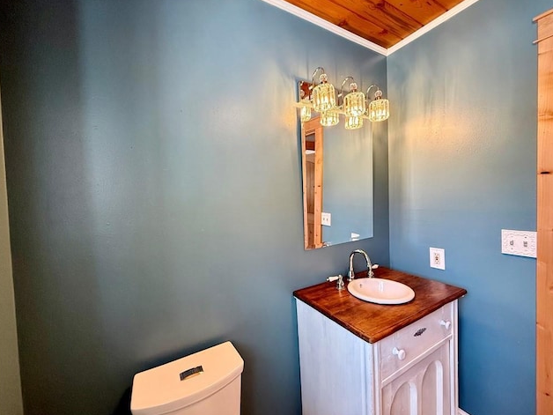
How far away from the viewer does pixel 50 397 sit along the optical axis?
2.74 ft

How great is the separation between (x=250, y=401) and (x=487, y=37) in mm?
2258

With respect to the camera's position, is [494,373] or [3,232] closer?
[3,232]

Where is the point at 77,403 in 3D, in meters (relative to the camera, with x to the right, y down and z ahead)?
(-0.75, 0.73, 0.87)

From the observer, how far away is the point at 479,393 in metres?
1.34

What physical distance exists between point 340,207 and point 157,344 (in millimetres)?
1222

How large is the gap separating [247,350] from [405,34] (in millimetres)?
2157

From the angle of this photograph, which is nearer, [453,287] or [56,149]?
[56,149]

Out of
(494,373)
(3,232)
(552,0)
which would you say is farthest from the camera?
(494,373)

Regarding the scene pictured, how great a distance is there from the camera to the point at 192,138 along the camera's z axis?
104 cm

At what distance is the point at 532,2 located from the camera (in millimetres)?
1067

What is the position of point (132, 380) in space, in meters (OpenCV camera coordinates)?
(-0.59, 0.71, 0.95)

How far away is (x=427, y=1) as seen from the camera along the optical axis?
49.3 inches

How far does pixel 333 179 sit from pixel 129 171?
3.64 feet

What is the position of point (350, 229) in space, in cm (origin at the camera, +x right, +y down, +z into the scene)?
(50, 15, 156)

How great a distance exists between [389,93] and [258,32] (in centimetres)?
105

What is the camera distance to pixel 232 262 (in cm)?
115

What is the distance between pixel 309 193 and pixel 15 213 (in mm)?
1231

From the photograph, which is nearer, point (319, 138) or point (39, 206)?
point (39, 206)

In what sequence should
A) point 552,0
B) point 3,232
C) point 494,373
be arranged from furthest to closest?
1. point 494,373
2. point 552,0
3. point 3,232

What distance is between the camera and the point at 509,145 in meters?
1.17

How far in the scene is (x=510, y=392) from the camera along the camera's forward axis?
123 cm

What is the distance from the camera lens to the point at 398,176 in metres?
1.68
